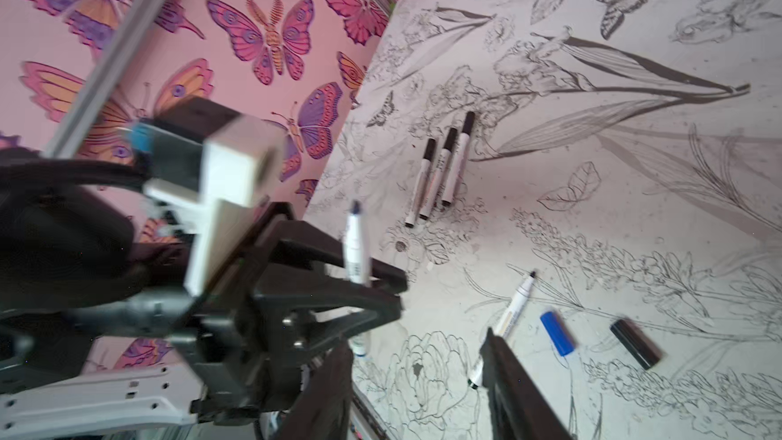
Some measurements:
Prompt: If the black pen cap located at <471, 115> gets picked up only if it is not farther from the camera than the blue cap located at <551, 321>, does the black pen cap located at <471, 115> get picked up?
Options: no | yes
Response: no

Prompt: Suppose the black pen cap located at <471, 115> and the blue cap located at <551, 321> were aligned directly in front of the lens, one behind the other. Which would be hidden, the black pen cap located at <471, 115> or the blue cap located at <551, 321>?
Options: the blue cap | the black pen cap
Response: the black pen cap

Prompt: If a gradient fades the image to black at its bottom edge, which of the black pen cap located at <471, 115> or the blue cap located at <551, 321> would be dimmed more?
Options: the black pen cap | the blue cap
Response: the blue cap

